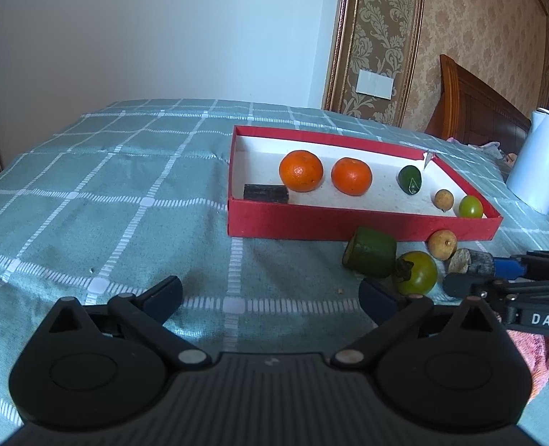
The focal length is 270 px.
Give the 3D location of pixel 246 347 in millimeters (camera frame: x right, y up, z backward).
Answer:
(-14, -65, -129)

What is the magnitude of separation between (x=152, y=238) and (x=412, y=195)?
296 millimetres

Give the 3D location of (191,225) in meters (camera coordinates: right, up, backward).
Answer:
(-0.065, -0.002, -0.205)

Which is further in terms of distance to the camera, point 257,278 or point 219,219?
point 219,219

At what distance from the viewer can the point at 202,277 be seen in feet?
0.54

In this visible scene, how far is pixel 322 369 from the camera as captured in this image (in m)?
0.06

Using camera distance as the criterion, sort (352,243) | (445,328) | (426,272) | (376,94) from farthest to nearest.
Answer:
(376,94)
(352,243)
(426,272)
(445,328)

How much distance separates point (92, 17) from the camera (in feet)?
1.57

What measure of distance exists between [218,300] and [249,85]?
2.690ft

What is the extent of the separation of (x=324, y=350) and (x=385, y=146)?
0.33 m

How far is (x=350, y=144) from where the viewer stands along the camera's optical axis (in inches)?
14.03

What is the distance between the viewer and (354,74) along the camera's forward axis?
79.6 cm

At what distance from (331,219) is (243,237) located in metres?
0.07

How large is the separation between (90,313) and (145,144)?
310 mm

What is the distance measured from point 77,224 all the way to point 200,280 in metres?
0.13

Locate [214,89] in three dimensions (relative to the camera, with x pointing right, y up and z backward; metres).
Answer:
(-0.194, 0.430, -0.773)

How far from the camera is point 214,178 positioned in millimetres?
272

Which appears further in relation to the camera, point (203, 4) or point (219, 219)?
point (203, 4)

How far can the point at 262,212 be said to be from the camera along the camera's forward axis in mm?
186

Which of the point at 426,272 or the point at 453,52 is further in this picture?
the point at 453,52

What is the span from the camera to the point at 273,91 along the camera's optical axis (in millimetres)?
839

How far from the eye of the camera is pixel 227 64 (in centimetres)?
73.5

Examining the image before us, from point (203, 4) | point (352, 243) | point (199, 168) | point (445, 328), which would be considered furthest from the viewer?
point (203, 4)
